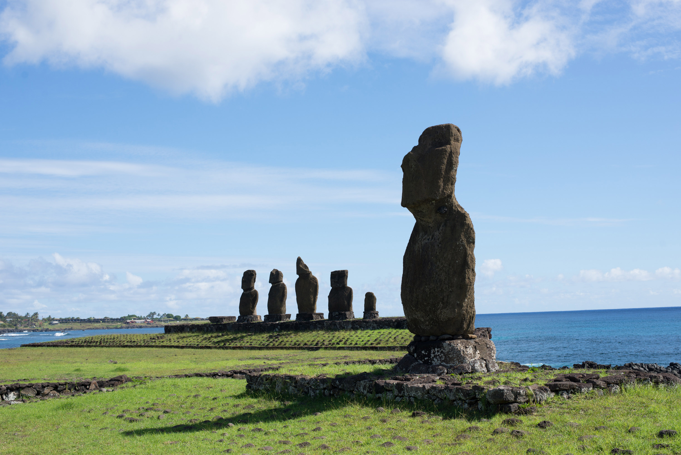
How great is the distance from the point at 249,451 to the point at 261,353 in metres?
21.6

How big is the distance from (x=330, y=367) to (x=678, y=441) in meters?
10.7

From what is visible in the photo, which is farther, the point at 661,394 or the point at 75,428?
the point at 75,428

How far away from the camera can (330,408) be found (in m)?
10.7

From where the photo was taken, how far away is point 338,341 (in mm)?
30328

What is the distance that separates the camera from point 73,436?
1023 centimetres

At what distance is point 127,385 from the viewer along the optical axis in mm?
15766

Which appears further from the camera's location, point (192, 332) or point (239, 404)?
point (192, 332)

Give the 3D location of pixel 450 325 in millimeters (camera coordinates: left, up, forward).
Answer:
(-2523, -2255, 12727)

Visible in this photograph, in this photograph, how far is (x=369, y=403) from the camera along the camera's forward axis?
10539 millimetres

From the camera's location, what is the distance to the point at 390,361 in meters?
17.8

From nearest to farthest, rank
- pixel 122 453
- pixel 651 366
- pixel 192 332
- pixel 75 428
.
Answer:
pixel 122 453 < pixel 75 428 < pixel 651 366 < pixel 192 332

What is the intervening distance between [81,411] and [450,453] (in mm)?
9250

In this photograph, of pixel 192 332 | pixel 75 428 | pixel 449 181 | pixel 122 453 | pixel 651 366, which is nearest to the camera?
pixel 122 453

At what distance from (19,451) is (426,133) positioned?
1052 cm

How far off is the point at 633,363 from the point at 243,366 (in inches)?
510

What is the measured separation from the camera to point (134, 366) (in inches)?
869

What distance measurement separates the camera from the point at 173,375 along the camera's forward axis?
1781 centimetres

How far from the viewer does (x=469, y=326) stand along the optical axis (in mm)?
12867

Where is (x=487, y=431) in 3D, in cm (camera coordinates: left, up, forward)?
(-210, -291, 794)

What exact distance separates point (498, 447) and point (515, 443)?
268 millimetres

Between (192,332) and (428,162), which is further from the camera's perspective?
(192,332)

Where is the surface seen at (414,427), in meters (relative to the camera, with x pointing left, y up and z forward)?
(-1.15, -3.11, 8.63)
